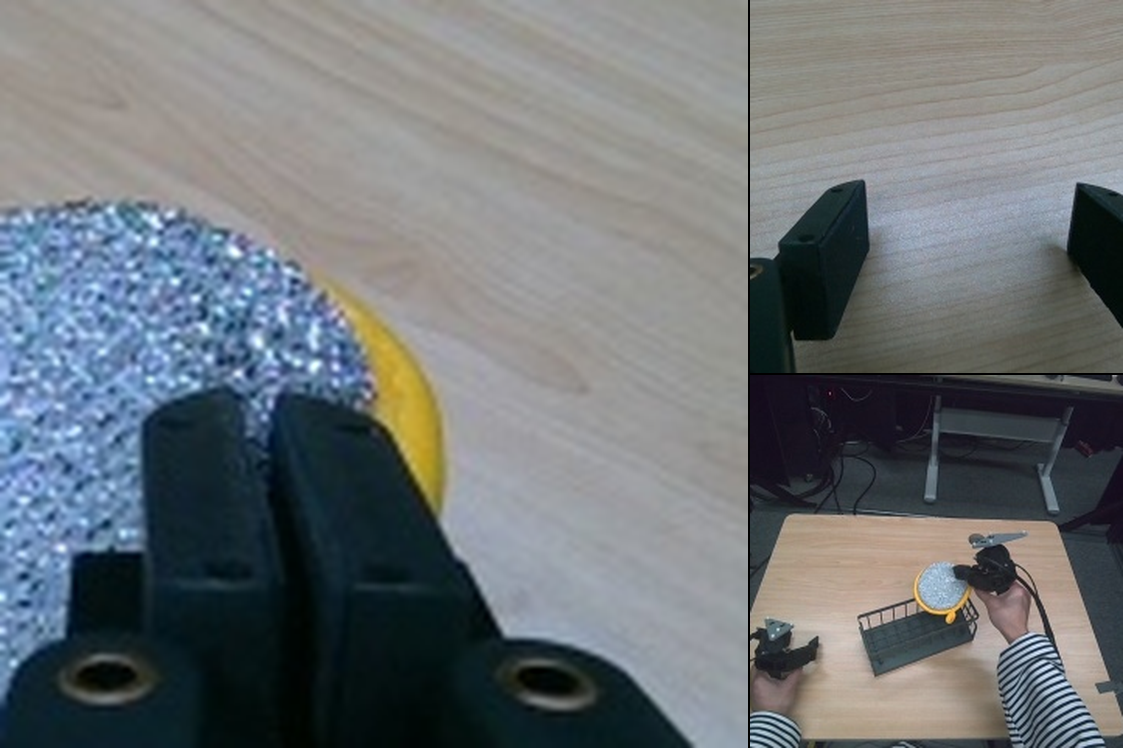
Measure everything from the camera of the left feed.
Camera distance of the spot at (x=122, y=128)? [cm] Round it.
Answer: ~36 cm
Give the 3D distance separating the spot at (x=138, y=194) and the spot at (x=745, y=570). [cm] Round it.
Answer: ~19 cm
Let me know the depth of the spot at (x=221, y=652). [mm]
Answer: ~78 mm
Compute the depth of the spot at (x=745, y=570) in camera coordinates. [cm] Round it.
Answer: ~28 cm
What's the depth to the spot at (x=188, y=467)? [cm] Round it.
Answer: ~10 cm
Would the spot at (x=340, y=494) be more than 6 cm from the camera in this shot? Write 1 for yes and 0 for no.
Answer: 1
